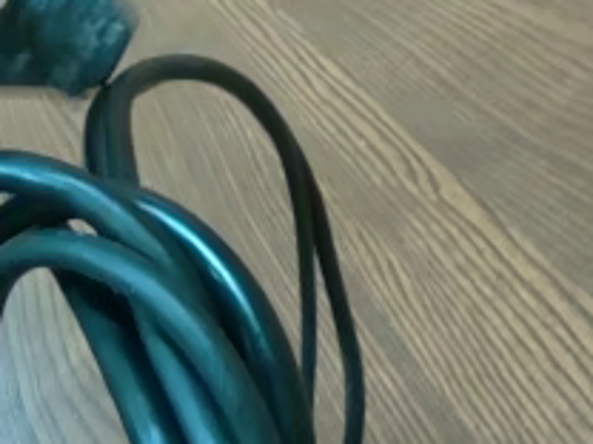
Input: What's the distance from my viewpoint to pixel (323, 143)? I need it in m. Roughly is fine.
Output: About 0.53 m
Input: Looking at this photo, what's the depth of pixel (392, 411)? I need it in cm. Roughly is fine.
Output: About 37 cm
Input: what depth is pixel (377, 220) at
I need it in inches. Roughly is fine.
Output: About 18 in
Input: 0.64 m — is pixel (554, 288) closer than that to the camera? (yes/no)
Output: Yes
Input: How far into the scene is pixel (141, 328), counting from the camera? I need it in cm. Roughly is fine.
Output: About 9 cm
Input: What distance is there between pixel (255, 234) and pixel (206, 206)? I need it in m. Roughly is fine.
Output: About 0.05 m
